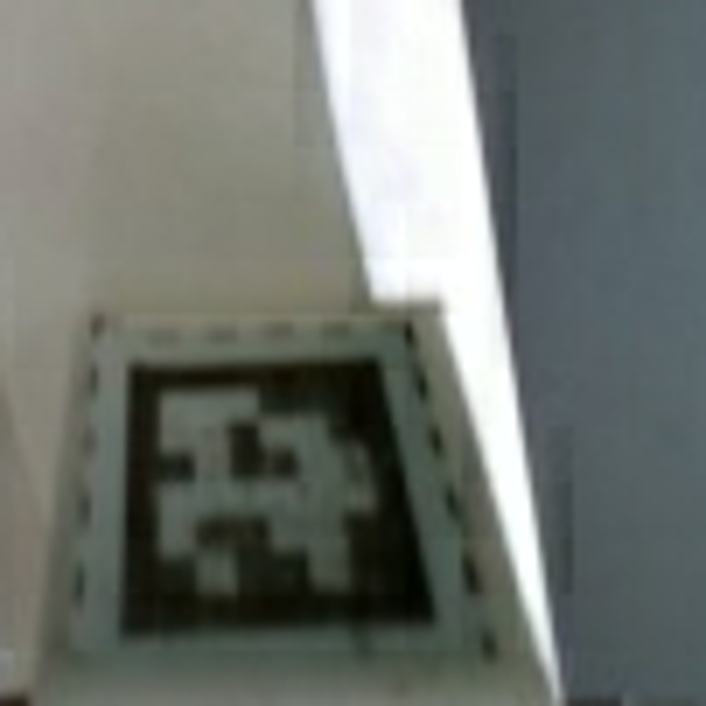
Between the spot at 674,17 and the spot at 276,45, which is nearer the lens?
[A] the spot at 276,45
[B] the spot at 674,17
A
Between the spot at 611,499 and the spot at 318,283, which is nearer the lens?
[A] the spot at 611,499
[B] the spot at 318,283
B
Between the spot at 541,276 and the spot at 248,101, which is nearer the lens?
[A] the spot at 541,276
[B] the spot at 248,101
B
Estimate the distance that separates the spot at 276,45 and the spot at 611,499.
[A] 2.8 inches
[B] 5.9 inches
B
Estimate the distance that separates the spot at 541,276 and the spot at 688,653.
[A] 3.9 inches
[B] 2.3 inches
B
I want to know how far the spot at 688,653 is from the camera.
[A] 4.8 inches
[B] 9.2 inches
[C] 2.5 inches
B
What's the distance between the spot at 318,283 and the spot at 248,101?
0.4 inches
